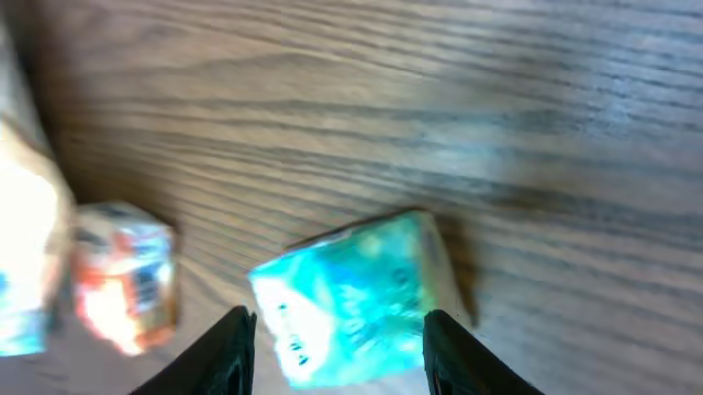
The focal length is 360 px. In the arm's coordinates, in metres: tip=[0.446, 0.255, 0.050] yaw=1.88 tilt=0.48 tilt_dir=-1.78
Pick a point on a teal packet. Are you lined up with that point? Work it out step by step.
Teal packet: at (347, 292)
Spot straight below the gripper: (380, 287)
Offset right in the image ≈ -0.011 m
Offset up in the image ≈ -0.002 m
Image right, in the arm's axes = (cos(yaw), sin(yaw)) = (cos(1.88), sin(1.88)) = (-0.304, 0.953)
Image up, in the arm's axes = (-sin(yaw), cos(yaw)) = (-0.953, -0.304)
Move = offset right × image right + offset up × image up = -0.011 × (-0.304, 0.953) + (-0.002) × (-0.953, -0.304) = (0.005, -0.010) m
New position = tip + move = (0.446, 0.255) + (0.005, -0.010) = (0.451, 0.245) m
Length of the move = √(0.005² + (-0.010)²) = 0.011 m
Lined up (within 0.02 m)? 0.011 < 0.02, so yes
